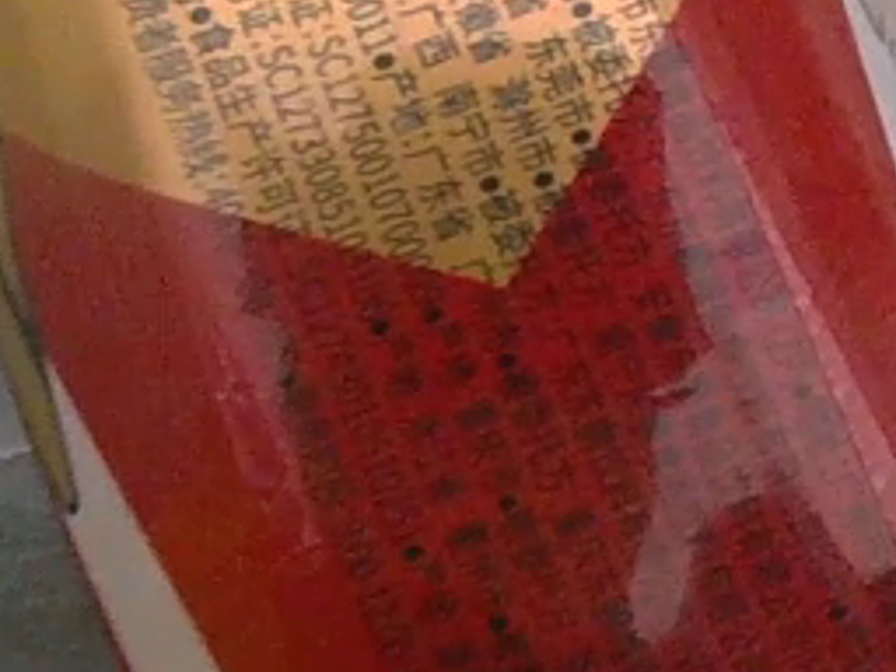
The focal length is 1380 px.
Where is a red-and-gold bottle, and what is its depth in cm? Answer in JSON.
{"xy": [456, 243], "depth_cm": 7.8}
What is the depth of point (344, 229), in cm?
7.8
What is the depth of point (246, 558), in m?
0.08
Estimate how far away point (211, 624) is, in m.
0.08
